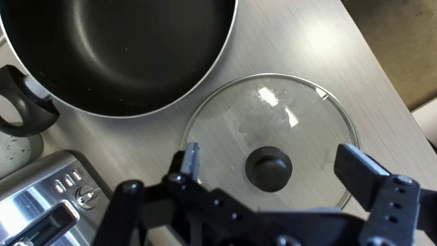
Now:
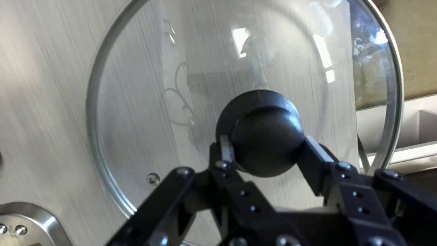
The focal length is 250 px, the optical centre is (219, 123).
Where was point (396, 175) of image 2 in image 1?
on the gripper
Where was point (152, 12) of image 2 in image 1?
[246, 140]
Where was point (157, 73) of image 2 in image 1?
hidden
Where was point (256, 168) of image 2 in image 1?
moved
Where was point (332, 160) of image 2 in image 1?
on the gripper
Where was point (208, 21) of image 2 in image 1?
[287, 132]
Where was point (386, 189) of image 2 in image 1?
on the gripper
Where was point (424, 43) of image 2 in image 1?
out of view
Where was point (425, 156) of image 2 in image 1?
out of view
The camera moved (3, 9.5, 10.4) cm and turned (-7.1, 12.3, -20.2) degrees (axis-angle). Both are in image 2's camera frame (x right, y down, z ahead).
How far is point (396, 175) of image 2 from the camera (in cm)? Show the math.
Match in image 1: it moves with the camera, so can't triangulate
Estimated depth ≈ 11.7 cm
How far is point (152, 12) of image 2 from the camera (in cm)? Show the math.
Match in image 1: (246, 140)
Lens distortion: small
Corrected for the turn = (246, 140) rotated by (7.1, -12.3, 20.2) degrees = (191, 108)
Shift in y = 108 − 12 = 96 px
Pixels from centre = 108 − 123 = -15 px
Depth = (focal length × move down − pixels from centre × move ahead) ÷ shift = (250 × 9.5 − (-15) × 10.4) ÷ 96 = (2375 − (-156)) ÷ 96 = 2531 ÷ 96 = 26.4 cm
